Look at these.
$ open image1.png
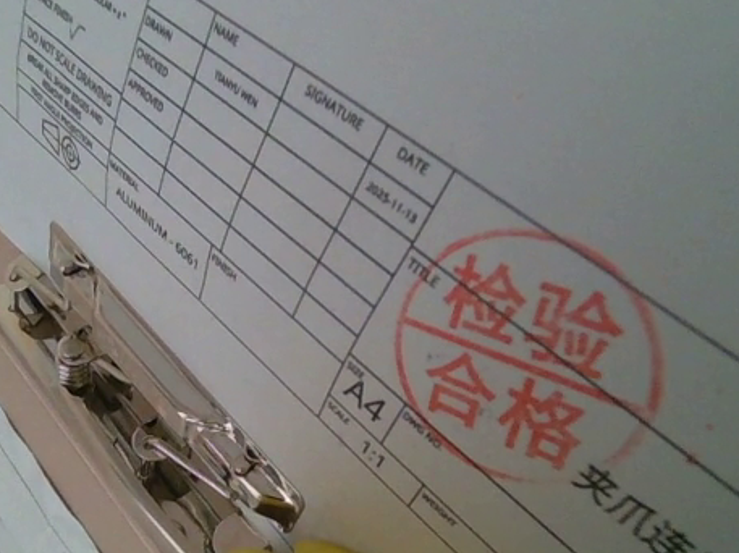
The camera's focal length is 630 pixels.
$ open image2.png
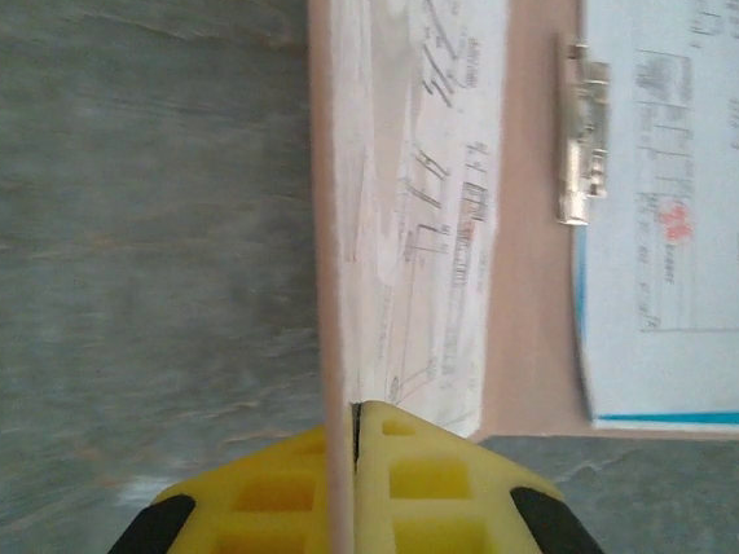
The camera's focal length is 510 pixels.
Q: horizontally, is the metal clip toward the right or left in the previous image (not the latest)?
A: Left
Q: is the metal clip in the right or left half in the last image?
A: Right
